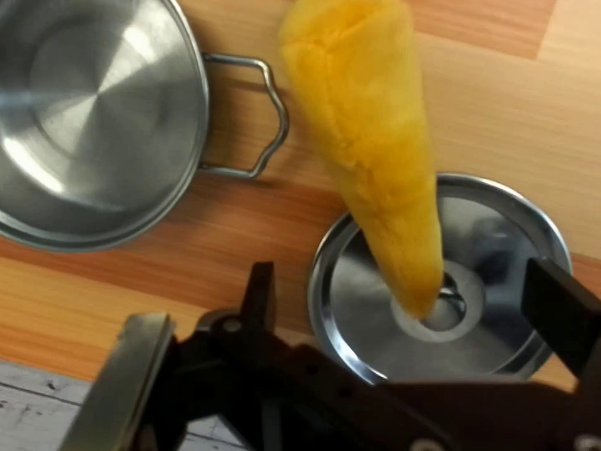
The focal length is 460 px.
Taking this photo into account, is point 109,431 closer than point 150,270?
Yes

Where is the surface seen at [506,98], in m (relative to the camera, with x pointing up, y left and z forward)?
(0.048, -0.077, 0.168)

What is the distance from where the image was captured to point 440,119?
173 mm

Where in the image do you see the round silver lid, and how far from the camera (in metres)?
(361, 319), 0.193 metres

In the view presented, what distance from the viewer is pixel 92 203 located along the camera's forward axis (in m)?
0.182

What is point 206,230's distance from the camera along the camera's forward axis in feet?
0.646

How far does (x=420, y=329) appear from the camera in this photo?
19.2 centimetres

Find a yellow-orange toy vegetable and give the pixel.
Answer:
(361,113)

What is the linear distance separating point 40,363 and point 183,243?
0.090 meters

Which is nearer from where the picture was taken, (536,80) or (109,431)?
(109,431)

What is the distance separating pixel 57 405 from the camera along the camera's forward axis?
0.654 ft

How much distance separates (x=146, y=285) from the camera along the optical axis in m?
0.206

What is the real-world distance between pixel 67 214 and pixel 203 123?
6.4 cm

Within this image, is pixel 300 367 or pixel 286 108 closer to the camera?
pixel 300 367

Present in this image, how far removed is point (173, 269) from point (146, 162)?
4.9 cm

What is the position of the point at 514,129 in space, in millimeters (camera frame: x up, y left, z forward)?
(37, -81, 171)

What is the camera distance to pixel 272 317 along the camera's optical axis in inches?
5.38

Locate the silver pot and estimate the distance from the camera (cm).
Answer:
(105, 151), 18.2 cm

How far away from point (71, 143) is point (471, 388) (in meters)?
0.165

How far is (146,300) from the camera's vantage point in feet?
0.681
